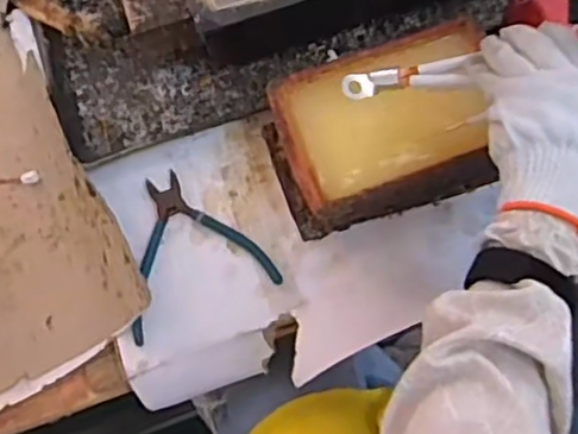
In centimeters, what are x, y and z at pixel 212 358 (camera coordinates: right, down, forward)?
(-6.2, 11.5, 62.0)

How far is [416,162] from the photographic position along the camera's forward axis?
1.888 feet

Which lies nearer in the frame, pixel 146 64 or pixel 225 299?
pixel 225 299

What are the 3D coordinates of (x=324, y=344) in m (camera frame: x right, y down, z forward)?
(0.031, 0.103, 0.602)

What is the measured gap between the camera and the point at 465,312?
0.389 m

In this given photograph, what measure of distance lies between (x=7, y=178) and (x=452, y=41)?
44.3 cm

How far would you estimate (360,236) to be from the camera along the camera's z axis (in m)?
0.631

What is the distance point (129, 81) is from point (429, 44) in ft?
0.988

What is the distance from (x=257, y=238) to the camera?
0.638 meters

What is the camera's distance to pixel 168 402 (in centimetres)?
62.9

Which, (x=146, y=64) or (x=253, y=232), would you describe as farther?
(x=146, y=64)

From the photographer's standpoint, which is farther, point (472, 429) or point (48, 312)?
point (48, 312)

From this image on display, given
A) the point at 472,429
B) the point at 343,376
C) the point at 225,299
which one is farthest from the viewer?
the point at 343,376

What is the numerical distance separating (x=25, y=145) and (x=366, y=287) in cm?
35.8

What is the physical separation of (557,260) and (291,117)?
27.7 centimetres

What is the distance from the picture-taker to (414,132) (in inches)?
23.41

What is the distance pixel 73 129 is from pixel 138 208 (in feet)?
0.359

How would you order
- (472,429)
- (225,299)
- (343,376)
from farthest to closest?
(343,376) → (225,299) → (472,429)

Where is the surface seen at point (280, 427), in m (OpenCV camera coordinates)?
(-0.005, 0.176, 0.637)

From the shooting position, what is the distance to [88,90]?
27.80 inches

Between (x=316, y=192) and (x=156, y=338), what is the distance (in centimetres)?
18.2

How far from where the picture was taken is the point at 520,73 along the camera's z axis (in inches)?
18.42

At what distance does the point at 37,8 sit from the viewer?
2.318ft
